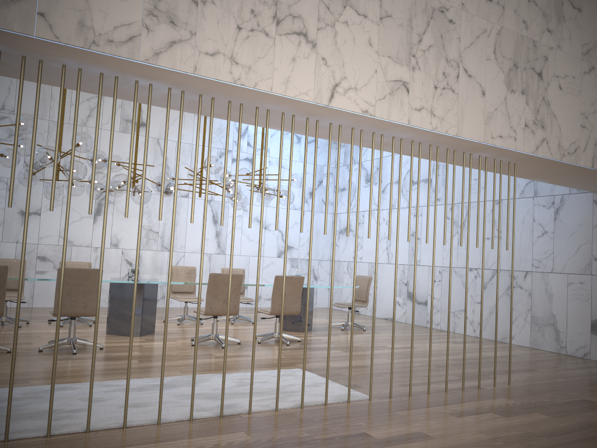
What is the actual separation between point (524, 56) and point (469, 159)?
1.22m

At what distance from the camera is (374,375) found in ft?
18.8

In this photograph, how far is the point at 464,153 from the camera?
539 centimetres

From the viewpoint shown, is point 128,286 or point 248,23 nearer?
point 248,23

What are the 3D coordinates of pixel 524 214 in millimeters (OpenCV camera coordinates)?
(3858, -164, 8808)

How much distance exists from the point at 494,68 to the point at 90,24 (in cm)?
387

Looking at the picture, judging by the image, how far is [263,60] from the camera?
12.9 feet

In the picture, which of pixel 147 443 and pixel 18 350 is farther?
pixel 18 350

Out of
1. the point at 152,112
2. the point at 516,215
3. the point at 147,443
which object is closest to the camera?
the point at 147,443

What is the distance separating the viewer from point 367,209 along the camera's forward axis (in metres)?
12.6

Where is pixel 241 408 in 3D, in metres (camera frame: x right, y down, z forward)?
(-0.46, 1.48, 4.16)

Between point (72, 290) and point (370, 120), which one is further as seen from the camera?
point (72, 290)

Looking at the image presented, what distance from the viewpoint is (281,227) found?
13054 millimetres

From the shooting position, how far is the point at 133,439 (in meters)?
3.40

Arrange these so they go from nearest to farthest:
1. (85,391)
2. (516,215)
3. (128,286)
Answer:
(85,391)
(128,286)
(516,215)

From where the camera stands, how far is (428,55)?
4797 mm

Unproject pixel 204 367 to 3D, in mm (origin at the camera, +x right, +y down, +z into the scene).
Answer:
(-1030, 1575, 5689)

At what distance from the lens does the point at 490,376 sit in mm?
6045

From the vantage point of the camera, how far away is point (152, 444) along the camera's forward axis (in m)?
3.34

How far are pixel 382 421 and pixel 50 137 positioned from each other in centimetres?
913

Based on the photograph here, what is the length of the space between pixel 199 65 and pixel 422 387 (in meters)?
3.80

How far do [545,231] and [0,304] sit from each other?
7.87 m

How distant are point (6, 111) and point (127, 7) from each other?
8081mm
